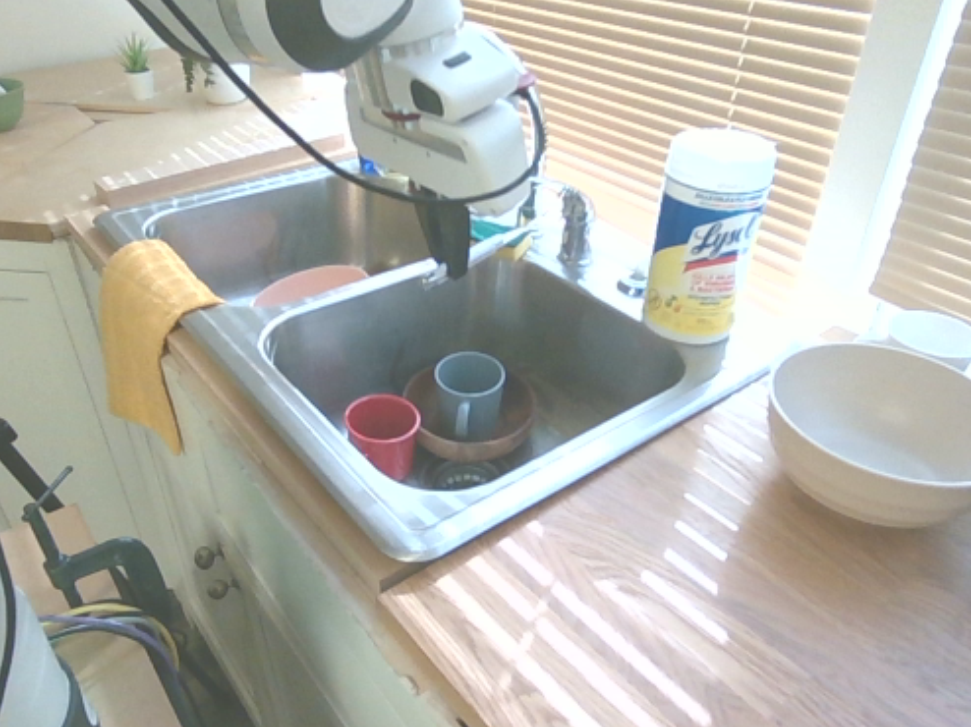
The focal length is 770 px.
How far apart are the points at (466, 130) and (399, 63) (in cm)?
6.7
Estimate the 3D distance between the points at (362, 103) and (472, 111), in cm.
15.8
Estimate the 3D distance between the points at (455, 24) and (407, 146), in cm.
10.7
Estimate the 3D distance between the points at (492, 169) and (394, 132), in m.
0.122
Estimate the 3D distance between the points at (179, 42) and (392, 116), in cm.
15.6
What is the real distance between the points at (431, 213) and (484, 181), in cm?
11.9
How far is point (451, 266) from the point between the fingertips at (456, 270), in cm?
1.9
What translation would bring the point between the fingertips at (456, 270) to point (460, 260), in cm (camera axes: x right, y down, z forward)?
0.3, -0.6, -1.9
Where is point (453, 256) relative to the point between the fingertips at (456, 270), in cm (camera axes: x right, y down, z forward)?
-0.4, -0.8, -3.0
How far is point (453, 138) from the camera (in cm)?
56.8
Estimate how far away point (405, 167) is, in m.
0.643
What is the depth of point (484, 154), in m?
0.539
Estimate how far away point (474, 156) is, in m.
0.543
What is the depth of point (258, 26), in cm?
45.7
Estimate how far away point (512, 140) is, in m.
0.548
